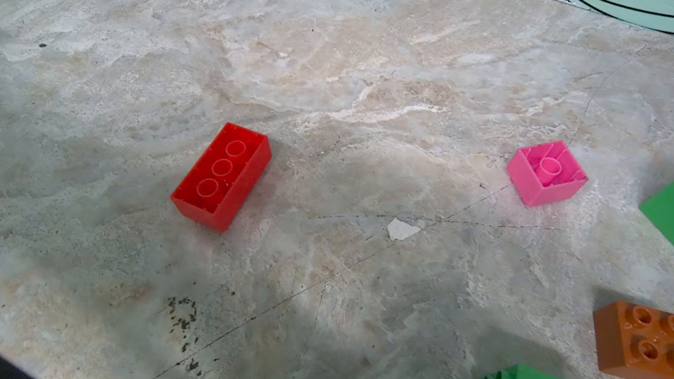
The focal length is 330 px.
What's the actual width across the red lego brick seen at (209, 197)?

Best guess: 3.7 centimetres.

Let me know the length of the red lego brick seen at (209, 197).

About 6.6 centimetres, I think.

